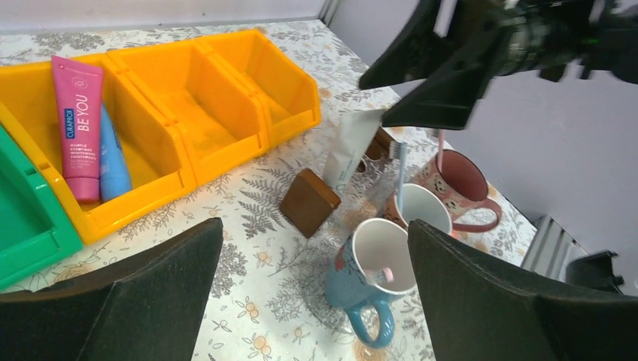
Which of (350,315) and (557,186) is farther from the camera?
(557,186)

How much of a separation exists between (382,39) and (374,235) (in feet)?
2.06

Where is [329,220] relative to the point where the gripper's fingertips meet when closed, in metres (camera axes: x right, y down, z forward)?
(0.014, 0.033, 0.308)

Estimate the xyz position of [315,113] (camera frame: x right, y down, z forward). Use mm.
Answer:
(-8, -113, 521)

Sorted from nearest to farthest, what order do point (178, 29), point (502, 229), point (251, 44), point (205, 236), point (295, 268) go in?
point (205, 236)
point (295, 268)
point (251, 44)
point (178, 29)
point (502, 229)

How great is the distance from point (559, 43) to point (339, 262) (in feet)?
0.94

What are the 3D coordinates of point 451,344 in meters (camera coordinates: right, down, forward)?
(0.042, 0.051, 0.102)

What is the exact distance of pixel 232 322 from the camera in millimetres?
328

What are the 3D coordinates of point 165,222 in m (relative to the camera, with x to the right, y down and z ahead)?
(-0.175, 0.044, 0.361)

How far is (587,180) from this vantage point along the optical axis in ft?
2.12

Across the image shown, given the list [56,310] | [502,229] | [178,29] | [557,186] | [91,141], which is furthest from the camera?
[557,186]

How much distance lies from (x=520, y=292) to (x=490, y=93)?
0.75m

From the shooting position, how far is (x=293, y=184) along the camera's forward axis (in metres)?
0.39

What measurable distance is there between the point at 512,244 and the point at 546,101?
0.973 ft

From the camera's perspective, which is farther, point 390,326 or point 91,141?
point 91,141

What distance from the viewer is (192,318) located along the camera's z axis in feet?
0.38

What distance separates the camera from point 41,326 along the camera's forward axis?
0.05 metres

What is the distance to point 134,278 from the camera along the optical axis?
81 mm

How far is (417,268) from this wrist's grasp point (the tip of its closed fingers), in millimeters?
48

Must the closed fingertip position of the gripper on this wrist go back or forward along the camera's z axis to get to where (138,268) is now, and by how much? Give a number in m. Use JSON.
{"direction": "back", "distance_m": 0.062}

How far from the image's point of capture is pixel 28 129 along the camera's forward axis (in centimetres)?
34.4

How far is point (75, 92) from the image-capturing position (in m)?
0.33

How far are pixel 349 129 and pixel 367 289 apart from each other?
0.16 metres

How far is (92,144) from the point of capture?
329mm

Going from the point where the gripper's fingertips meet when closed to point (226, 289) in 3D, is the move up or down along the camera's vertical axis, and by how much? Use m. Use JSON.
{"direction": "down", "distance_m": 0.095}

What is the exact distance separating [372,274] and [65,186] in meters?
0.28

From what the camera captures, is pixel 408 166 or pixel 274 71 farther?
pixel 408 166
